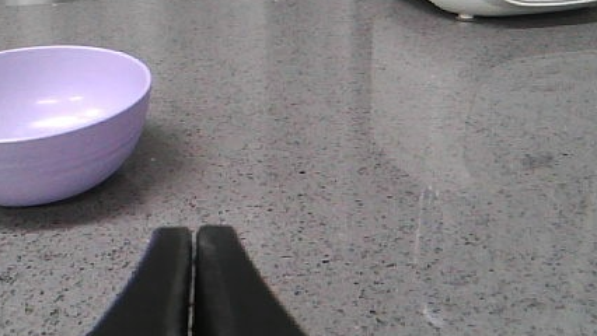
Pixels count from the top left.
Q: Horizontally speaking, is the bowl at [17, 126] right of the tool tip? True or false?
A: False.
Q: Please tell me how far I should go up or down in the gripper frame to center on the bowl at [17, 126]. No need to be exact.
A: Down 9 cm.
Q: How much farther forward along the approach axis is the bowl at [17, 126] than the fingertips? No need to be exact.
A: ~29 cm.
